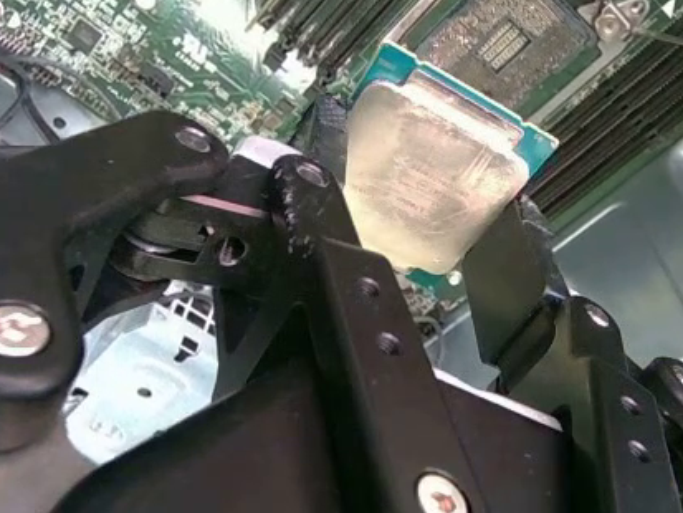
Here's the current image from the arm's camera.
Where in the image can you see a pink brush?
There isn't a pink brush in this view.
